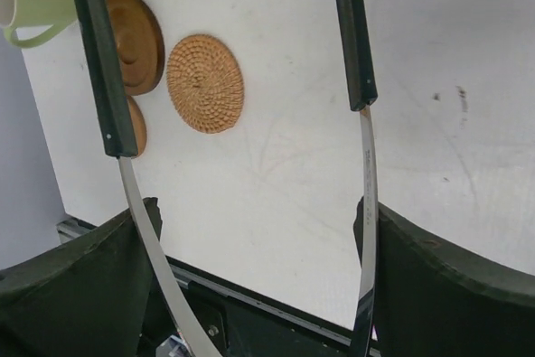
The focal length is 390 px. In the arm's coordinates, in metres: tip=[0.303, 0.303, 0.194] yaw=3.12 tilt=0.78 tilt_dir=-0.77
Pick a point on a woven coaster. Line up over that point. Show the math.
Woven coaster: at (206, 89)
Where the gripper would land: (404, 107)
Gap right in the image ≈ -0.188 m
Gap up in the image ≈ -0.010 m (measured parallel to the ground, though from here the point appears above the landing spot)
Image right, in the arm's axes = (cos(yaw), sin(yaw)) = (cos(3.12), sin(3.12)) = (-1.000, 0.022)
Image up, in the arm's axes = (-sin(yaw), cos(yaw)) = (-0.022, -1.000)
Move = gap right * image right + gap up * image up = -0.188 * (-1.000, 0.022) + (-0.010) * (-0.022, -1.000) = (0.188, 0.006) m
Target = tip + move = (0.303, 0.303) + (0.188, 0.006) = (0.491, 0.309) m
Distance to move = sqrt(0.188^2 + 0.006^2) = 0.188 m
Lined up before moving (within 0.02 m)? 0.188 >= 0.02, so no
